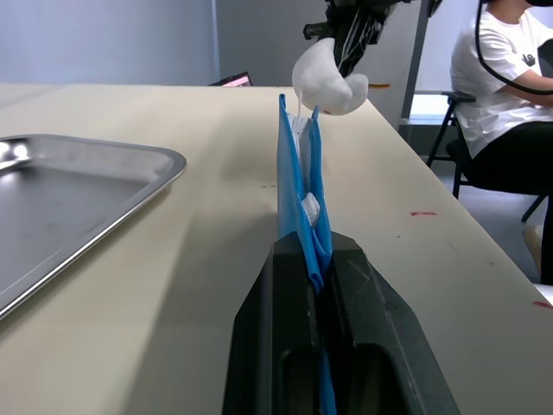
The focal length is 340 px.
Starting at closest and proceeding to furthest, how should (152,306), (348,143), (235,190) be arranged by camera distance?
(152,306)
(235,190)
(348,143)

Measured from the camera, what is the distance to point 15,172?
32.4 cm

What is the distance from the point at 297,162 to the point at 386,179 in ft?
0.733

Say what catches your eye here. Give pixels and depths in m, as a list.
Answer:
- person (510,104): 1.083 m

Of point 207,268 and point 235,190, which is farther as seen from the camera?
point 235,190

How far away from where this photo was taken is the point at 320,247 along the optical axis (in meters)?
0.076

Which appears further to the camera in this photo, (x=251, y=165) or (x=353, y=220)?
(x=251, y=165)

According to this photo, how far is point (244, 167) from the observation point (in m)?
0.326

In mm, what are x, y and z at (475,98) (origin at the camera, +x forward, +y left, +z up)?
(1142, -685, 366)

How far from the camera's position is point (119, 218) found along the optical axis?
21.2 centimetres

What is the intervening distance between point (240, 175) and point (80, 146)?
160mm

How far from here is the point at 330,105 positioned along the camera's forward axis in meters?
0.264

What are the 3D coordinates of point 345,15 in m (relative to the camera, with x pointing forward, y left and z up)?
(0.278, -0.058, 0.157)

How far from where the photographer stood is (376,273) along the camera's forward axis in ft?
0.233

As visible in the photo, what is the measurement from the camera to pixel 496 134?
1.069 m

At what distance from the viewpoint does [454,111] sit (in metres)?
1.233

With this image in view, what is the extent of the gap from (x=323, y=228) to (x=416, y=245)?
0.162 meters

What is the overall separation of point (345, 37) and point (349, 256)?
0.251 m
